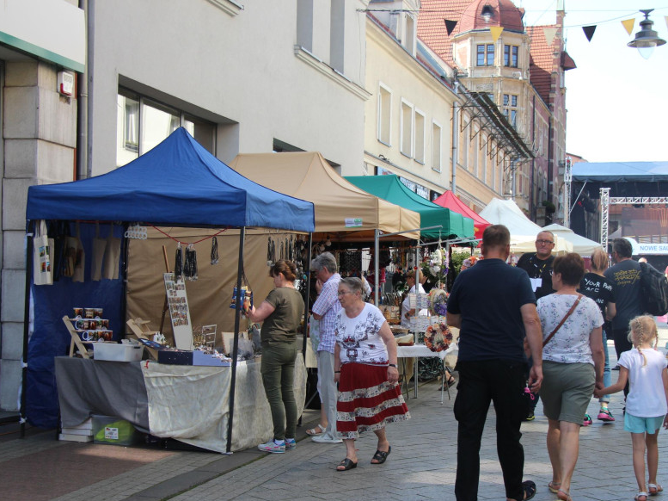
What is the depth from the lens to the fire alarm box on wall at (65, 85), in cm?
949.2
